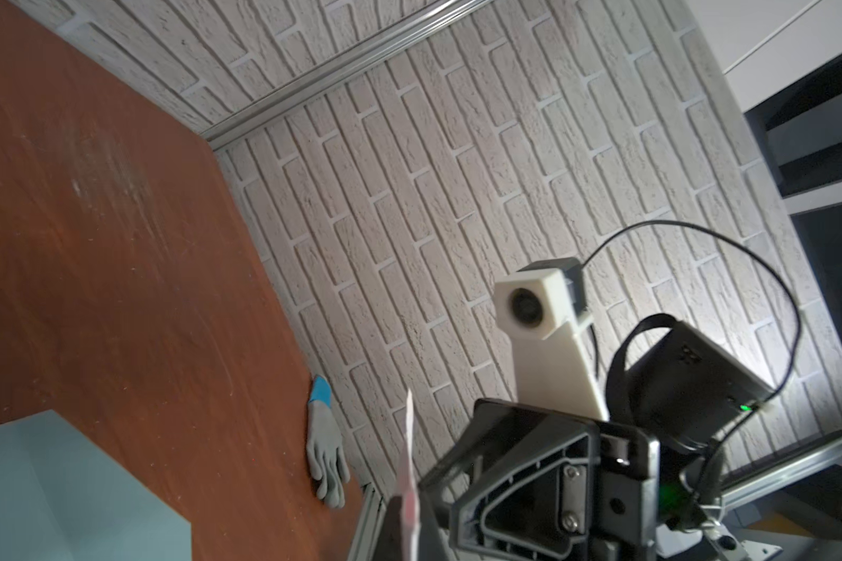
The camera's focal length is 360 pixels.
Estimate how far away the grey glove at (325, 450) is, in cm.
57.2
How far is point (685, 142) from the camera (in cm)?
67.9
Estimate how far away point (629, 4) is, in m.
0.685
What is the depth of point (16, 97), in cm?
32.1
